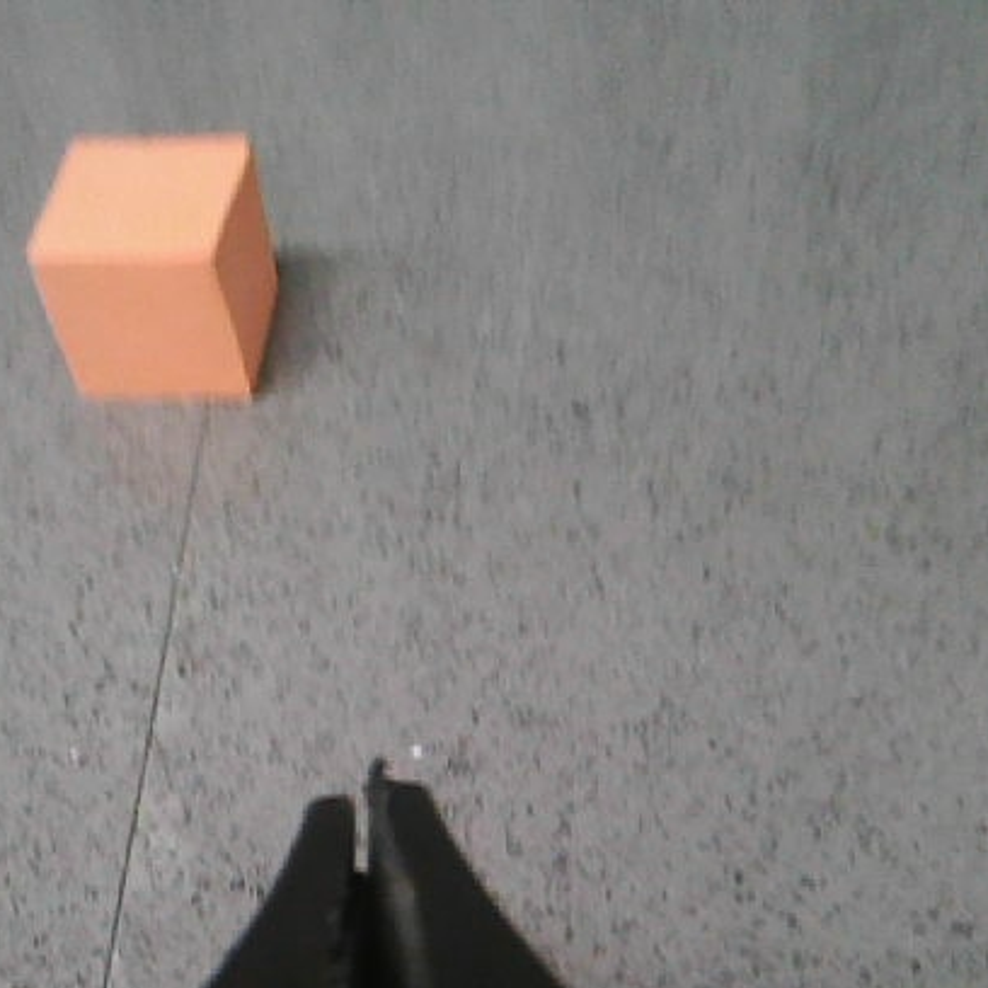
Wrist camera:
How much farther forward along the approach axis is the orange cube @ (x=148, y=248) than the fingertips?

26.6 cm

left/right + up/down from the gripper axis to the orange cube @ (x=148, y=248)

left by 6.4 cm, up by 3.1 cm

